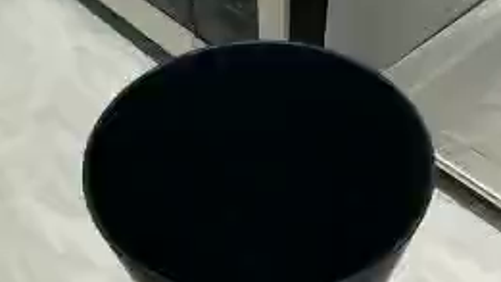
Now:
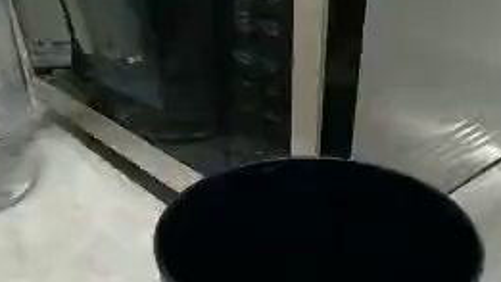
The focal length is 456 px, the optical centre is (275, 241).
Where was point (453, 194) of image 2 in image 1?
[450, 27]
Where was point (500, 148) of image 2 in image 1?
out of view
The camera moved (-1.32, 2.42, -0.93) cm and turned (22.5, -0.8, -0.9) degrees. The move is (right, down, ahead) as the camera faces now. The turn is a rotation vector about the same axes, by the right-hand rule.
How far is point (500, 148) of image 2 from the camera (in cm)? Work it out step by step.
In image 1: out of view, so can't triangulate
Depth ≈ 44.5 cm
